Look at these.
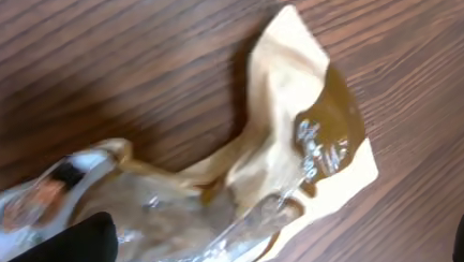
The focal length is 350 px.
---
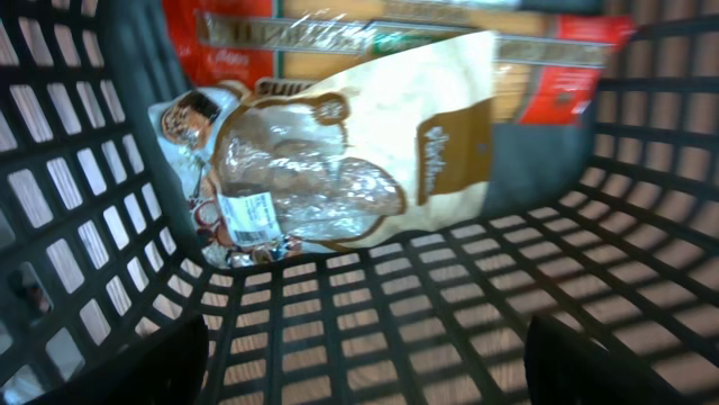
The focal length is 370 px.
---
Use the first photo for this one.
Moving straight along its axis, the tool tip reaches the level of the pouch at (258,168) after 8.3 centimetres.
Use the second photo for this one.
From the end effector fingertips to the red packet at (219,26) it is 19.9 centimetres.
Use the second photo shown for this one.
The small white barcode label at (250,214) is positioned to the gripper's left.
